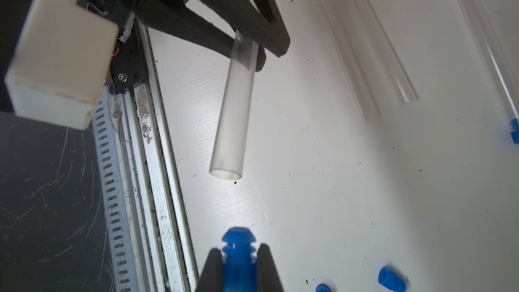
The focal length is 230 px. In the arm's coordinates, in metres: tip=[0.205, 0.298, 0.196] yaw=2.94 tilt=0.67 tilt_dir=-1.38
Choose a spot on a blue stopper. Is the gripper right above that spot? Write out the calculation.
Blue stopper: pixel (238, 271)
Where the gripper would land: (233, 262)
Gap right in the image ≈ 0.004 m
Gap up in the image ≈ 0.000 m
Image right, in the arm's axes = (cos(yaw), sin(yaw)) = (cos(2.94), sin(2.94)) = (-0.980, 0.200)
Image up, in the arm's axes = (-sin(yaw), cos(yaw)) = (-0.200, -0.980)
Move = gap right * image right + gap up * image up = 0.004 * (-0.980, 0.200) + 0.000 * (-0.200, -0.980) = (-0.004, 0.001) m
Goal = tip + move = (0.205, 0.298) + (-0.004, 0.001) = (0.201, 0.299) m
Length of the move = sqrt((-0.004)^2 + 0.001^2) = 0.004 m
Lined up (within 0.02 m)? 0.004 < 0.02, so yes
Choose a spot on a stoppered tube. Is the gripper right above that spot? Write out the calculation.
Stoppered tube: pixel (493, 57)
Where the gripper would land: (233, 262)
Gap right in the image ≈ 0.207 m
Gap up in the image ≈ 0.134 m
Image right, in the arm's axes = (cos(yaw), sin(yaw)) = (cos(2.94), sin(2.94)) = (-0.980, 0.200)
Image up, in the arm's axes = (-sin(yaw), cos(yaw)) = (-0.200, -0.980)
Move = gap right * image right + gap up * image up = 0.207 * (-0.980, 0.200) + 0.134 * (-0.200, -0.980) = (-0.230, -0.090) m
Goal = tip + move = (0.205, 0.298) + (-0.230, -0.090) = (-0.025, 0.208) m
Length of the move = sqrt((-0.230)^2 + (-0.090)^2) = 0.247 m
Lined up (within 0.02 m)? 0.247 >= 0.02, so no
